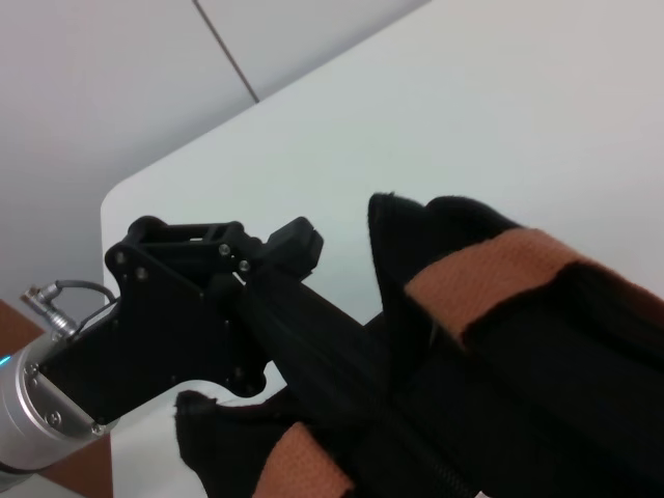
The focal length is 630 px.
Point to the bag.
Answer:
(498, 343)

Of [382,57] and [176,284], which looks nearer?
[176,284]

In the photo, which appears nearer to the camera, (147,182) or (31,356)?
(31,356)

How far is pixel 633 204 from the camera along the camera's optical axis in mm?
390

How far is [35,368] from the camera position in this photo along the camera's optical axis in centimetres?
25.7

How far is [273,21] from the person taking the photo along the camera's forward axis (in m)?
0.608

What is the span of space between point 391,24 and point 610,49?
0.223 m

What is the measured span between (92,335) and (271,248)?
0.254 feet

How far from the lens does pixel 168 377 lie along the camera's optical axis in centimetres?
24.8

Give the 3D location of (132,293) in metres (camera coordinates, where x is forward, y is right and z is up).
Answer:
(0.234, -0.077, -0.016)

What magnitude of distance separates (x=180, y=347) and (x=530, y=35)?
0.423m

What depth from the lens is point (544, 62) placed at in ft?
1.648

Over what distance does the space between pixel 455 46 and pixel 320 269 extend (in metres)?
0.249

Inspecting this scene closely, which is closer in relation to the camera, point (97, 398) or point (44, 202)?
point (97, 398)

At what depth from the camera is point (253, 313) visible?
218 mm

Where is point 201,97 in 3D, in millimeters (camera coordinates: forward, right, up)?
(642, -140, 156)

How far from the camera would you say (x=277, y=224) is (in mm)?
511

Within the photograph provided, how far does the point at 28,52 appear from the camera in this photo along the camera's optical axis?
1.872 ft
